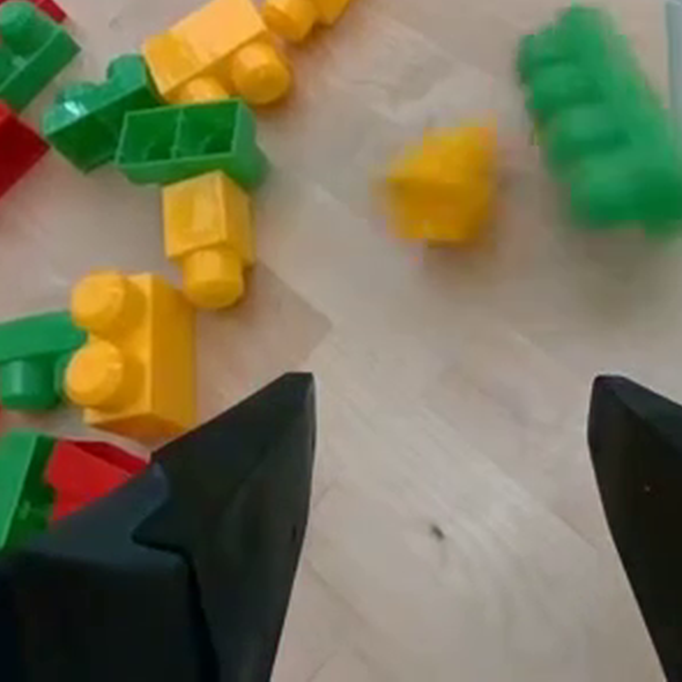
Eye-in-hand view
Operator: If the yellow block at x=445, y=186 gets towed away from the middle of the image, which side goes last, left or right?
(A) right (B) left
Robot: B
Operator: Someone faces the lens and wants the yellow block at x=445, y=186. Starting from the loose green block at x=609, y=121, which way should they reach, their right or left?
(A) right (B) left
Robot: A
